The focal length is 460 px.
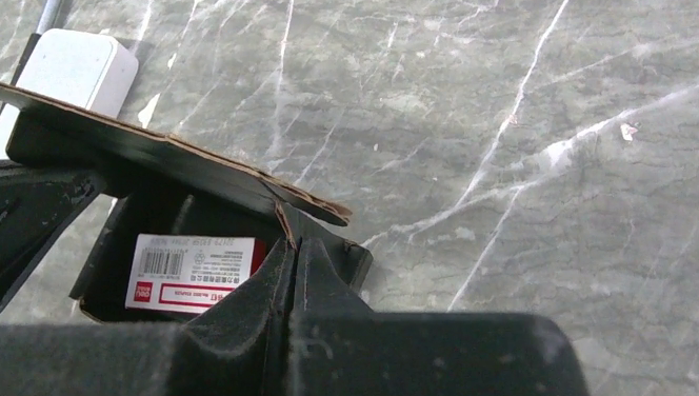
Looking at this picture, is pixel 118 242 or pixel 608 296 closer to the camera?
pixel 608 296

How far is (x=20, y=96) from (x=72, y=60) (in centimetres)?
16.4

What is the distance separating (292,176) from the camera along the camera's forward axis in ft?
0.80

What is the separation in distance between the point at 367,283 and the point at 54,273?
0.622 ft

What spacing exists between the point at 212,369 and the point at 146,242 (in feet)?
0.67

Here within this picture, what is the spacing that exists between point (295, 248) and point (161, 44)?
22.8 centimetres

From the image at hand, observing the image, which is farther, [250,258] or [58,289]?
[58,289]

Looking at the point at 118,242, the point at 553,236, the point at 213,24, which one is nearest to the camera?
the point at 553,236

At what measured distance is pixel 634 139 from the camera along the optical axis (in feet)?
0.69

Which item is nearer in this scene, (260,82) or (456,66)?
(456,66)

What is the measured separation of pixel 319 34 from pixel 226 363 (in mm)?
251

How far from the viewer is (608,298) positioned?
0.643 ft

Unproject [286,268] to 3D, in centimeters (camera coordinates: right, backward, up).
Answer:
(-1.6, -11.2, -1.7)

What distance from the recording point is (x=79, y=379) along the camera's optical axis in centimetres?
3.0

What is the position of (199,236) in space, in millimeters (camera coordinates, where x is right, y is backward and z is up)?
(-81, -242, -21)

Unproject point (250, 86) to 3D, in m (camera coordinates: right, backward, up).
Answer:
(-0.059, -0.268, 0.066)

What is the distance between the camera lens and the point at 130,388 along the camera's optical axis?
30 millimetres

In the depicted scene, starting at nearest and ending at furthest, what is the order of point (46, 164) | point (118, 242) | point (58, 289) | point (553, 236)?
point (46, 164), point (553, 236), point (118, 242), point (58, 289)

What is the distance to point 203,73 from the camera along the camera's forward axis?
10.96 inches

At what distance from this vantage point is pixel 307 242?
0.14 meters

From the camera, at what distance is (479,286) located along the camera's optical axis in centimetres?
20.8

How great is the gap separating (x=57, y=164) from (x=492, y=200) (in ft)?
0.64

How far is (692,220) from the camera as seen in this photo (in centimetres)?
19.8
